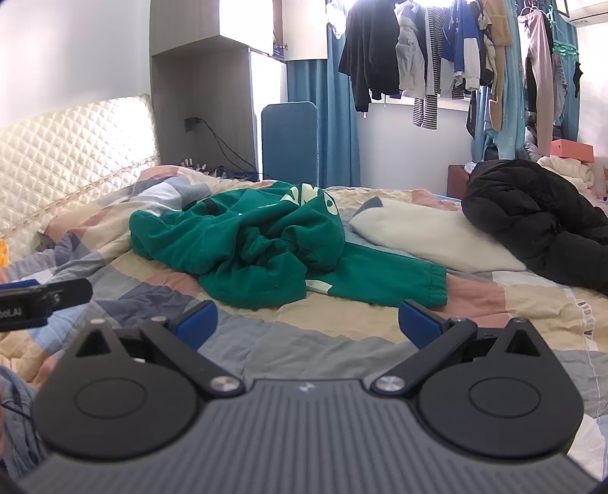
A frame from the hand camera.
Operator: What distance is there between point (494,75) and point (271,65)?
A) 152.9 cm B) 283.5 cm
Robot: A
Operator: When you look at this photo, can you tell me which of the two, point (271,65) or point (494,75), is positioned farther away from the camera that took it?
A) point (494,75) B) point (271,65)
Robot: B
Operator: Point (161,181) to point (358,358), how far?
A) 70.4 cm B) 101.2 cm
Robot: B
Operator: Guess how far point (111,243) is from the lens.
A) 67.7 cm B) 40.4 cm C) 189.3 cm D) 113.1 cm
Robot: A
Operator: Determine whether point (355,114) or point (161,181) is closer to the camera.
A) point (161,181) B) point (355,114)
Robot: A
Operator: Checking: how far is point (501,308) from my camera right now?
A) 89.3 cm B) 374.7 cm C) 43.6 cm D) 182.9 cm
Robot: C
Operator: How far is point (358,358) from me, looking through this camera?
A) 23.0 cm B) 37.2 cm C) 8.8 cm D) 14.2 cm
Robot: B
Operator: I want to know how far point (111,243) is from point (355,114).
A) 49.6 cm B) 215.1 cm C) 447.9 cm D) 103.3 cm
Robot: B
